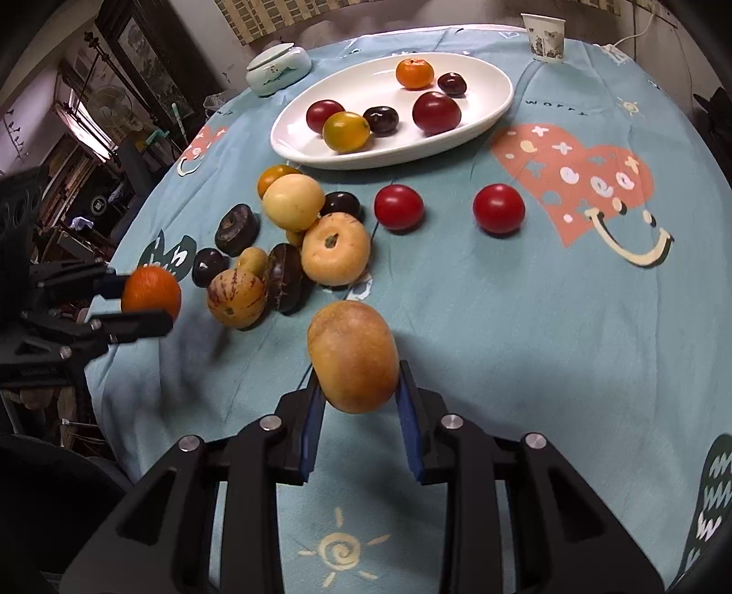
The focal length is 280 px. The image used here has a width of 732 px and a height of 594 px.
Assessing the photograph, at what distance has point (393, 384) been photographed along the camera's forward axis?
0.10m

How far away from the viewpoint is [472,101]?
0.21m

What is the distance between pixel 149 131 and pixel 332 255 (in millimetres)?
2356

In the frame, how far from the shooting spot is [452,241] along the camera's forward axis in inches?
6.64

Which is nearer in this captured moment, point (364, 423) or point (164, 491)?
point (164, 491)

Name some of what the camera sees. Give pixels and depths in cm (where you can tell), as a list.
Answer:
- tan oval fruit (353, 356): 9.4 cm
- white oval plate (283, 142): 25.1 cm
- paper cup (543, 36)
- lidded ceramic jar (276, 68): 37.6 cm

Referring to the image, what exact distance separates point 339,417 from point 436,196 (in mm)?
157

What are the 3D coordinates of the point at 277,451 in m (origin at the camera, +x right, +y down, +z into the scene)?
(-0.024, 0.044, 0.070)

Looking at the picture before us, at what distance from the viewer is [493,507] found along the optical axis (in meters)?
0.04

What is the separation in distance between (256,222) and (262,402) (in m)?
0.16

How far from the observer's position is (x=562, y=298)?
0.13 m

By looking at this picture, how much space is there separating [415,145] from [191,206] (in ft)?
0.96

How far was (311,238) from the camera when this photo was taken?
6.62 inches

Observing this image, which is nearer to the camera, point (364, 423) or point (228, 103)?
point (364, 423)

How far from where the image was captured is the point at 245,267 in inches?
7.57

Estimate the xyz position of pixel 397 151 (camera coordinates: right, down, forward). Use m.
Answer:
(0.024, -0.100, 0.171)

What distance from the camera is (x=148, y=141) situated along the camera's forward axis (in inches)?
45.64

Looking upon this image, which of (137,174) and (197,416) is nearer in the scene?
(197,416)
